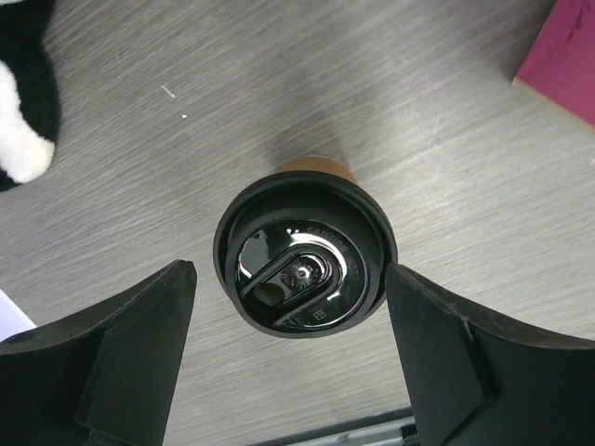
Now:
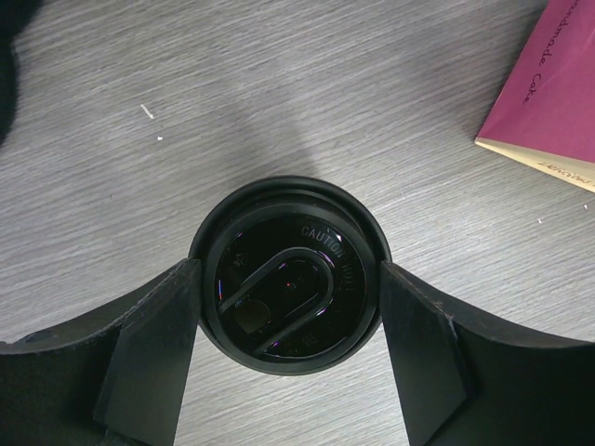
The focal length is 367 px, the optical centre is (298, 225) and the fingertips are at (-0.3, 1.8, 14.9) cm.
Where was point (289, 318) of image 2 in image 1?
[302, 298]
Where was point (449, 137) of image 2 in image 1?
[482, 78]
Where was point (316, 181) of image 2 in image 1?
[323, 176]
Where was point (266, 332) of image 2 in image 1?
[282, 308]
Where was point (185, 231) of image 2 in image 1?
[221, 198]
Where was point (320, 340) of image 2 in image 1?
[328, 315]
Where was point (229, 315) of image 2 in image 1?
[249, 296]
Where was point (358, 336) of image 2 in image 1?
[364, 311]
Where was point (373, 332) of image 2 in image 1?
[378, 306]
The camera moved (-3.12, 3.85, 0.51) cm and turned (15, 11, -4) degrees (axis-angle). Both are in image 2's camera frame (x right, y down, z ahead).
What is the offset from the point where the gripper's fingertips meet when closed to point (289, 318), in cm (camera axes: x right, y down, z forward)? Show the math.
In image 1: (302, 298)
Lens distortion: small
With the camera's turn undone = (302, 298) rotated by (-15, -11, 4) degrees = (218, 406)
Disparity in y = 406 - 318 = 88 px
Pixels from centre = 406 - 225 = 181 px
Depth = (focal length × move down - pixels from centre × move ahead) / disparity = (367 × 3.85 - 181 × 0.51) / 88 = (1412.95 - 92.31) / 88 = 1320.64 / 88 = 15.0 cm
Right of the camera = (x - centre x) × depth / focal length = (289 - 298) × 15.0 / 367 = -0.4 cm
Down from the camera = (y - centre y) × depth / focal length = (318 - 225) × 15.0 / 367 = 3.8 cm
Offset = (right, down, depth) - fingertips = (-0.4, 3.8, 15.0) - (-0.3, 1.8, 14.9) = (-0.1, 2.0, 0.1) cm
Would the fingertips close on that exact spot? maybe
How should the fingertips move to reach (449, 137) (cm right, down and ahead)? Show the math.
In image 1: (482, 78)
Lens distortion: small
With the camera's turn undone = (482, 78) rotated by (-15, -11, 4) degrees = (398, 197)
Disparity in y = 197 - 137 = 60 px
Pixels from centre = 197 - 225 = -28 px
Depth = (focal length × move down - pixels from centre × move ahead) / disparity = (367 × 3.85 - (-28) × 0.51) / 60 = (1412.95 - (-14.28)) / 60 = 1427.23 / 60 = 23.8 cm
Right of the camera ≈ 9.9 cm
Down from the camera ≈ -5.7 cm
Offset = (right, down, depth) - fingertips = (9.9, -5.7, 23.8) - (-0.3, 1.8, 14.9) = (10.2, -7.5, 8.9) cm
Would the fingertips close on that exact spot? no
